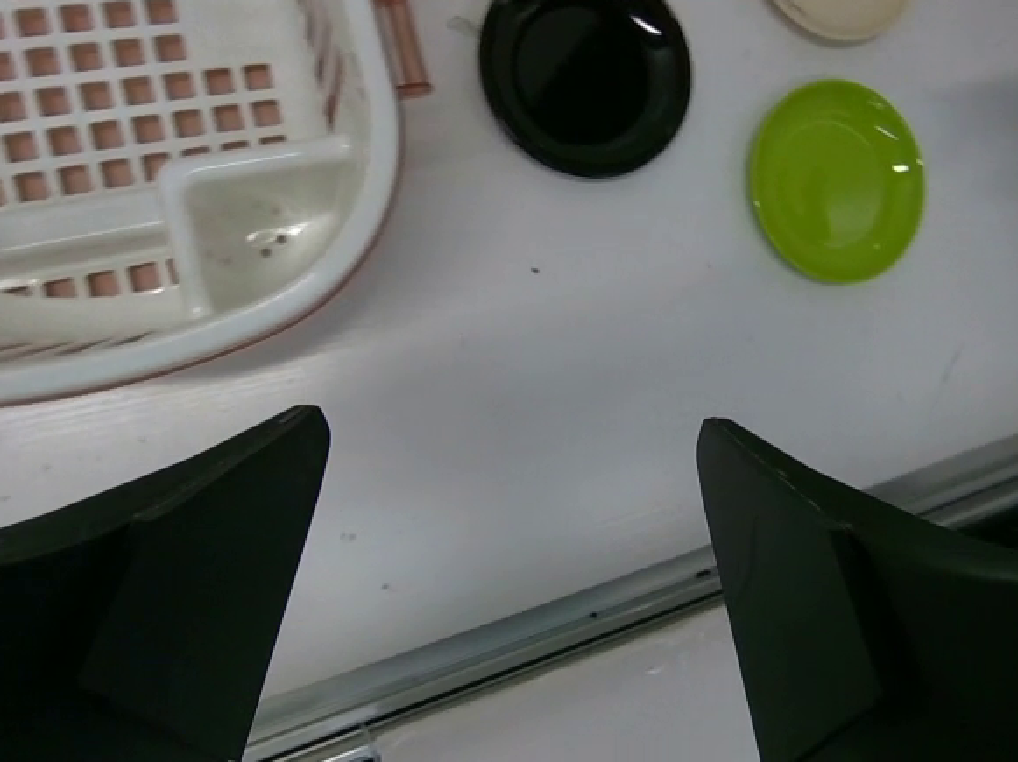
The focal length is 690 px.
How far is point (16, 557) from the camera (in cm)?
6.8
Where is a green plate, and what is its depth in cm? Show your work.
Pixel: (838, 174)
Endpoints: (837, 81), (837, 282)
Apparent span = 282 - 81 = 201 px
Physical span ≈ 15.0 cm
Distance = focal length * physical span / apparent span = 690 * 15.0 / 201 = 51.5 cm
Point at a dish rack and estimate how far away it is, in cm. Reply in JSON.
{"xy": [188, 112], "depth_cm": 39.8}
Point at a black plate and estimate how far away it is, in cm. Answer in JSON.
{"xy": [584, 51], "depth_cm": 46.4}
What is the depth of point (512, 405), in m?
0.459
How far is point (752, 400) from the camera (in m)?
0.504
